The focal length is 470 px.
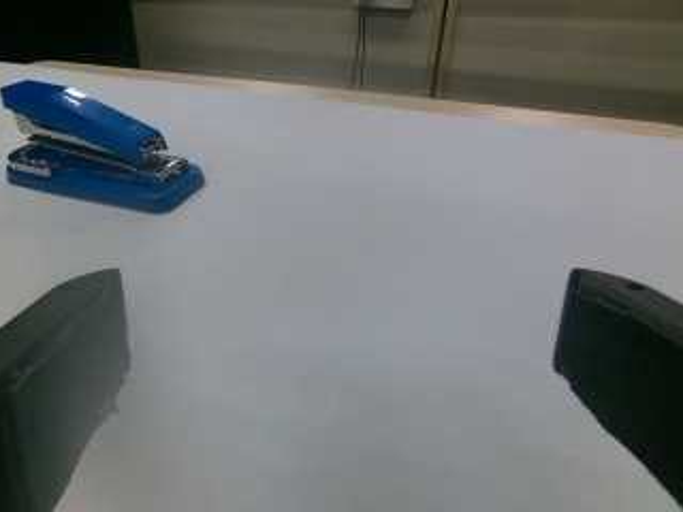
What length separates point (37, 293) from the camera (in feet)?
0.671

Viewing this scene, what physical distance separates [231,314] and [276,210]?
0.289 feet

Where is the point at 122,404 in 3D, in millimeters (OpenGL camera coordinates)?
(-79, -53, -160)

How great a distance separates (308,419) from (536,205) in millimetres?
191

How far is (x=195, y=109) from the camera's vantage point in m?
0.403

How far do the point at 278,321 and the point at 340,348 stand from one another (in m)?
0.030

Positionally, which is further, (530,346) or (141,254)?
(141,254)

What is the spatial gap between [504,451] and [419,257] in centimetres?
10.4

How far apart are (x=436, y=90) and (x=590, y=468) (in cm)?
146.2

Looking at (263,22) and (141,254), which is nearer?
(141,254)

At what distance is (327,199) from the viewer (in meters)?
0.281

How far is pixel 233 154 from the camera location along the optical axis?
0.329 meters

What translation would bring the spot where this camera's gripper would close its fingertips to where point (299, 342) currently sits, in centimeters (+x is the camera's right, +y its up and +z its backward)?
(-1.5, -2.9, -7.5)

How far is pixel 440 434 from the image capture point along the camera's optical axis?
0.157 meters

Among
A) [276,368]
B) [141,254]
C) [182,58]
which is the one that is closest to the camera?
[276,368]

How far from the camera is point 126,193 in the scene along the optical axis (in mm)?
262

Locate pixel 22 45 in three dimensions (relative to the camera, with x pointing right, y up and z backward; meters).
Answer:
(-0.689, 0.456, -0.935)

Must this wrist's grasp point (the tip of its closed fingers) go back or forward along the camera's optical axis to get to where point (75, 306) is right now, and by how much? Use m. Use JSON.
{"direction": "back", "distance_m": 0.040}

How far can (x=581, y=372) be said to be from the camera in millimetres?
90

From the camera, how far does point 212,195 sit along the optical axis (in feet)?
0.923

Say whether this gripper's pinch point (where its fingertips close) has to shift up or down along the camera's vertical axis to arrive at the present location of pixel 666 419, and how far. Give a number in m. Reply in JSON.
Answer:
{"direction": "down", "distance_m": 0.018}

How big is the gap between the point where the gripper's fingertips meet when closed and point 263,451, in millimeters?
72

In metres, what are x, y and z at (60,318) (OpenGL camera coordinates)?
(-0.044, -0.010, -0.068)

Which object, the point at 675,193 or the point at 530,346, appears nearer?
the point at 530,346

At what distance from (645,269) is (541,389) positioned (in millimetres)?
100

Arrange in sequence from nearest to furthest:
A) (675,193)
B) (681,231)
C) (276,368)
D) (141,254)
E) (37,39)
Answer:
1. (276,368)
2. (141,254)
3. (681,231)
4. (675,193)
5. (37,39)

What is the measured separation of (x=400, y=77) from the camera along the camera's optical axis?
147.3 centimetres
